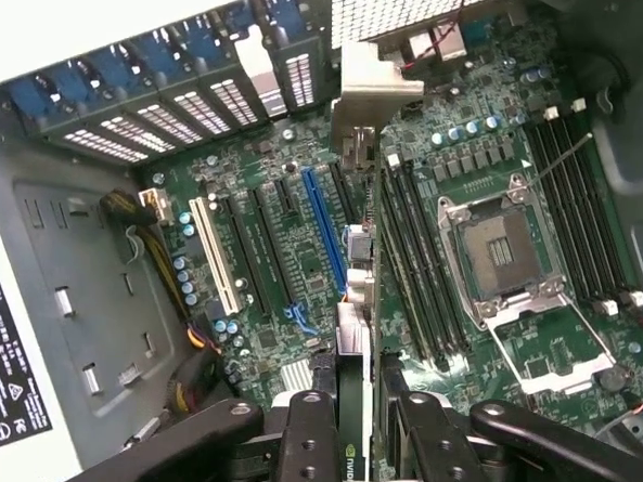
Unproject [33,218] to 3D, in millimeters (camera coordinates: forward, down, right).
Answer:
(195, -10, -131)

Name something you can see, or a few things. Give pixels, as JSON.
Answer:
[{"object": "silver bracket", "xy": [367, 82]}]

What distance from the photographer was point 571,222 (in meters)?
0.30

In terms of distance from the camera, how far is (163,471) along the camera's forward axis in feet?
0.26

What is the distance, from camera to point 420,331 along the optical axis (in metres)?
0.31

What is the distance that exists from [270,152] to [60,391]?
0.651ft

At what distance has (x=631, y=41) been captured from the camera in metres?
0.25

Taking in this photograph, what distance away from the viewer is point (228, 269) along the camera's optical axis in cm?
31.0

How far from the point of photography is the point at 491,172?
30.7cm

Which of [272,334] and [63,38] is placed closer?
[63,38]

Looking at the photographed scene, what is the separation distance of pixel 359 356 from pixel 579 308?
0.24 m

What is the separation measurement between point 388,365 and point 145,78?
6.73 inches

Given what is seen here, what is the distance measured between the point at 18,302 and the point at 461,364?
27.1 cm

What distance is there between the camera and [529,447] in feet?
0.29

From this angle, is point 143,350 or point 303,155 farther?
point 303,155

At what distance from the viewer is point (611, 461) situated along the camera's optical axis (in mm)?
79

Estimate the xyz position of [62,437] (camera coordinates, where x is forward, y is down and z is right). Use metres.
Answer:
(0.174, 0.080, -0.105)
